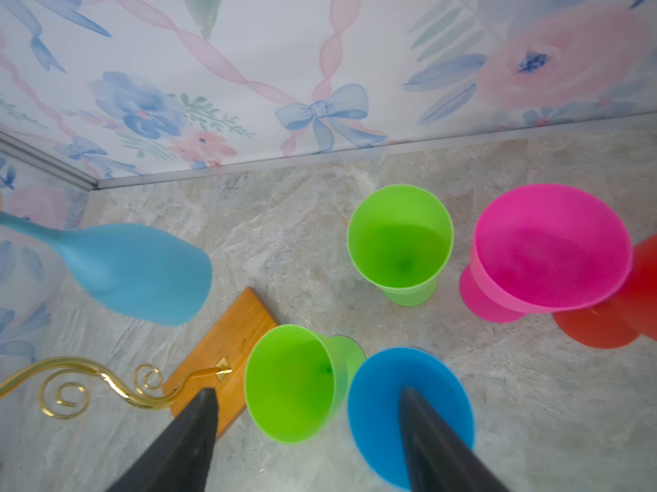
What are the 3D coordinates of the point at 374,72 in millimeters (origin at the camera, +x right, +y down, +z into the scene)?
(55, -201, 347)

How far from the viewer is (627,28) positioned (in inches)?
11.12

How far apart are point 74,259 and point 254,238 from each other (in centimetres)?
29.5

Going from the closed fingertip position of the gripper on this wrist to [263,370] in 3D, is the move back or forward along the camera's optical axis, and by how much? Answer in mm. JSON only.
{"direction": "forward", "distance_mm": 155}

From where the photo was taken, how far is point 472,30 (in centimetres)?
29.3

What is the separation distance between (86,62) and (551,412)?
0.696 meters

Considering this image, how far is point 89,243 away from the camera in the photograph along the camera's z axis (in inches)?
7.49

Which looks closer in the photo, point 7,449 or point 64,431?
point 64,431

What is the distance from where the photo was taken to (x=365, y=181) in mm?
438

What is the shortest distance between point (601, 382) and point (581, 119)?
0.296 metres

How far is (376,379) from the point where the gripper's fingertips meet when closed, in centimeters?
13.3

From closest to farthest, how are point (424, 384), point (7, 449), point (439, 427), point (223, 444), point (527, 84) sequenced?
point (439, 427) → point (424, 384) → point (527, 84) → point (223, 444) → point (7, 449)

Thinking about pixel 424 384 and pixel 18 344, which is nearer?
pixel 424 384

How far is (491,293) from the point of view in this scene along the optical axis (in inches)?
8.78

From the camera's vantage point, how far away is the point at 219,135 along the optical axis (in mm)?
483

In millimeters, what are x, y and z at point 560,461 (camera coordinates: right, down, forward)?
(226, 198, 290)

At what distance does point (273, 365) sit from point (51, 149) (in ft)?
2.374

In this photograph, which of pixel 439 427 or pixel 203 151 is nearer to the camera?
pixel 439 427

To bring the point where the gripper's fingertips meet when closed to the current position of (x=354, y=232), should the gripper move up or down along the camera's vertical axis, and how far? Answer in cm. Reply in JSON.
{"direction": "up", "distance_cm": 6.2}

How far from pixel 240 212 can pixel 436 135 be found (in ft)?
1.143

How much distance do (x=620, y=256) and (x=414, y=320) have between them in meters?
0.208

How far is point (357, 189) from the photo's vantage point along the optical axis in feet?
1.441

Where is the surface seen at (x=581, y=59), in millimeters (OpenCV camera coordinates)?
(264, -183, 313)

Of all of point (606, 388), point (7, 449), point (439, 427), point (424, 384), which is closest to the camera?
point (439, 427)

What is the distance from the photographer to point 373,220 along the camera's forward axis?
0.269 meters

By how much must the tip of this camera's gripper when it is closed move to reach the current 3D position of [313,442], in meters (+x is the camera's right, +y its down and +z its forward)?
(-0.011, 0.189, 0.265)

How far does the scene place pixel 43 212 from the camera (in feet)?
2.034
